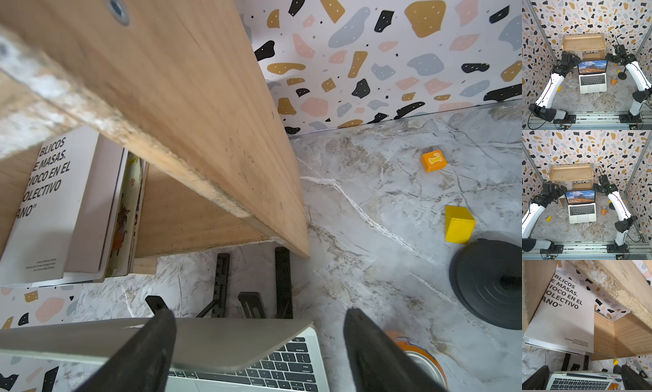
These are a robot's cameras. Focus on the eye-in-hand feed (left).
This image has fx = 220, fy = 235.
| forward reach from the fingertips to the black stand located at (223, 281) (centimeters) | 27.7 |
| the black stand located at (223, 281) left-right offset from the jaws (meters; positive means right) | -0.082 |
